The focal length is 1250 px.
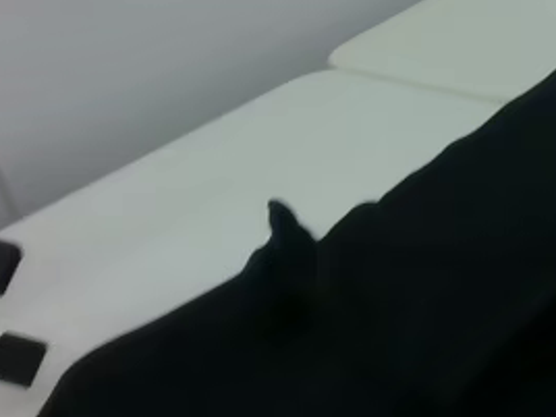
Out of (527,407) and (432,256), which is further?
(432,256)

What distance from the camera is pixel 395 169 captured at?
0.652m

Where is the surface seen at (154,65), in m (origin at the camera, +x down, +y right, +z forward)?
(-0.097, -0.083, 0.859)

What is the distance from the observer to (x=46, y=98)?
2.747ft

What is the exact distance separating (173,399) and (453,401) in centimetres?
12.4

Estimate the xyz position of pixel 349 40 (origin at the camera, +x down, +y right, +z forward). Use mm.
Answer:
(-122, 51, 908)

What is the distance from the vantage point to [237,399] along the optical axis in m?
0.498

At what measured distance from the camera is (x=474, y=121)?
0.667 meters

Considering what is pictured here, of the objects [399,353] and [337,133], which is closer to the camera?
[399,353]

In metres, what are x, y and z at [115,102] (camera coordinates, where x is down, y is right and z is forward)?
(-0.071, -0.109, 0.855)

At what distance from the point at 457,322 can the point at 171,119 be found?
42.3cm

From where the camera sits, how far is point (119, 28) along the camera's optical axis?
843 millimetres

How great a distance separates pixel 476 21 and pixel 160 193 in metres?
0.237

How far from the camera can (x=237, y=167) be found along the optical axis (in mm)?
740

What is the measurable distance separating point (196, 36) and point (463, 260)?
15.24 inches

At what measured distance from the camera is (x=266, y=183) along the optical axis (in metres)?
0.700

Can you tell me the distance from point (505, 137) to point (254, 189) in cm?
14.8

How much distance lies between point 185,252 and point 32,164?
22.5 centimetres

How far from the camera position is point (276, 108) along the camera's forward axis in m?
0.805

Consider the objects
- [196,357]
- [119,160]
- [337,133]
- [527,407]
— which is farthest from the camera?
[119,160]

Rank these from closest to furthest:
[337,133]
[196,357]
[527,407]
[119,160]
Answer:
[527,407], [196,357], [337,133], [119,160]

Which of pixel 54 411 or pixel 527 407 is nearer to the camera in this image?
pixel 527 407

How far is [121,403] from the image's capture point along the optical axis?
527 mm
